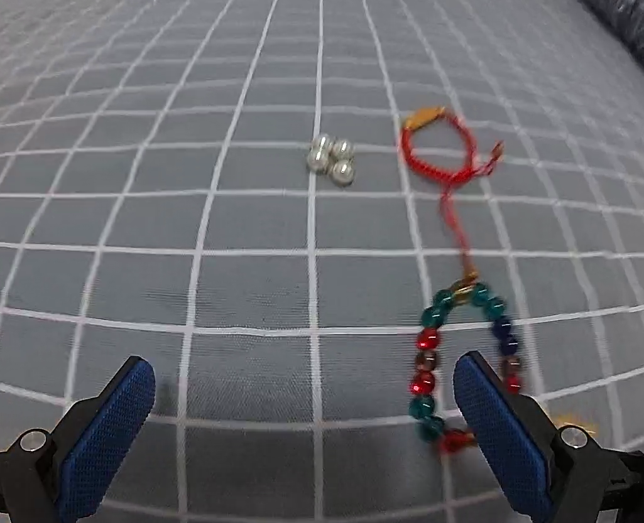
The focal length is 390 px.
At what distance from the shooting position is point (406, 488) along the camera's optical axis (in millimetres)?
123

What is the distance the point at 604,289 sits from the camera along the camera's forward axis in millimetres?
177

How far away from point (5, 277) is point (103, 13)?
37.0 cm

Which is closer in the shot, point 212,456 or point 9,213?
point 212,456

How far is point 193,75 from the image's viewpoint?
0.249 m

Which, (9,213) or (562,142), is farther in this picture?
(562,142)

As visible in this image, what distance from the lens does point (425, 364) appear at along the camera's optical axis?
0.146 metres

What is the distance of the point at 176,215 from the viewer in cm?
17.7

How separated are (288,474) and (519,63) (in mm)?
407

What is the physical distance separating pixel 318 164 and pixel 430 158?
2.67 inches

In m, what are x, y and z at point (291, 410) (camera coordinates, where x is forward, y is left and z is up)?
(0.135, 0.011, -0.055)

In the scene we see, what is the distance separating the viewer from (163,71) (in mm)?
252

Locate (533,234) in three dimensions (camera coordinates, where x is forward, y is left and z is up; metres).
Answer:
(0.191, -0.117, 0.015)

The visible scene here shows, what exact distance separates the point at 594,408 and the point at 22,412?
0.258 metres

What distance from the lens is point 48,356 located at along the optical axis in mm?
131

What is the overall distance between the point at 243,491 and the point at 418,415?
7.1 cm

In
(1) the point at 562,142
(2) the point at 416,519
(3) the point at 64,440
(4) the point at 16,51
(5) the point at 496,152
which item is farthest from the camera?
(4) the point at 16,51

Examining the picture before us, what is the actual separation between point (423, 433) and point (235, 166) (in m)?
0.157

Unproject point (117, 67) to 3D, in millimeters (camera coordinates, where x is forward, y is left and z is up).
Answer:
(256, 167, 160)

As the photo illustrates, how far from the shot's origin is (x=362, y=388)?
0.142 m

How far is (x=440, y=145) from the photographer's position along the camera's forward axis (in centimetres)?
22.3

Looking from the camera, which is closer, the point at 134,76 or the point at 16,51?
the point at 134,76

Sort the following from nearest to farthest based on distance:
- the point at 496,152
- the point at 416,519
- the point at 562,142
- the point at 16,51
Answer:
the point at 416,519, the point at 496,152, the point at 562,142, the point at 16,51
